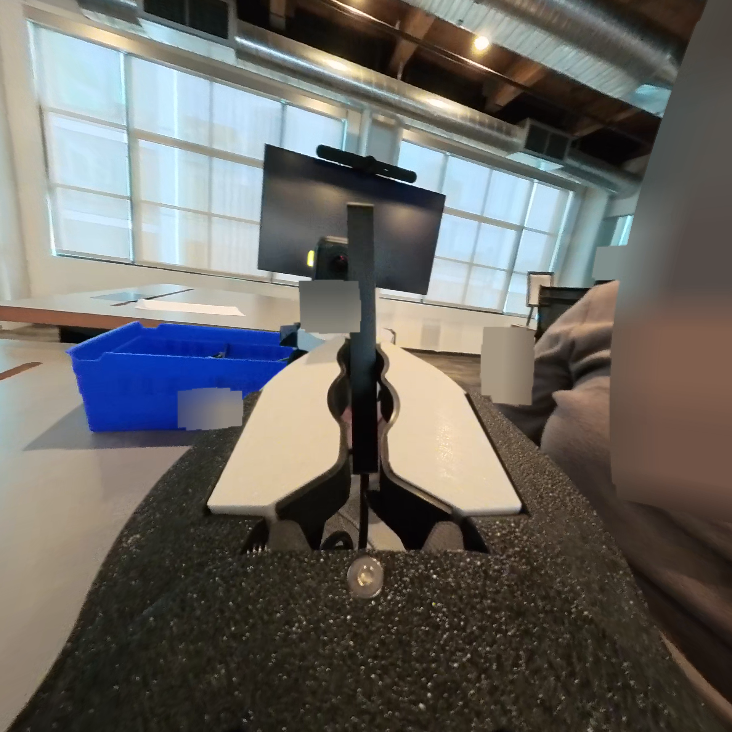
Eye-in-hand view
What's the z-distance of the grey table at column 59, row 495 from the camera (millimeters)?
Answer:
That's 269 mm.
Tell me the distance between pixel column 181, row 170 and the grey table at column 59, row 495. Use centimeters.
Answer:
Looks like 432 cm.
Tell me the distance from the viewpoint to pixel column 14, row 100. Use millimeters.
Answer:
Depth: 2877 mm.
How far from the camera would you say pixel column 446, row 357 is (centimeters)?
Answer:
Estimated at 459 cm.
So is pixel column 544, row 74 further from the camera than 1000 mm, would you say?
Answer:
Yes.
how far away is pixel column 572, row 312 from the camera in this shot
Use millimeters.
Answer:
Pixel column 572, row 312 sits about 352 mm away.
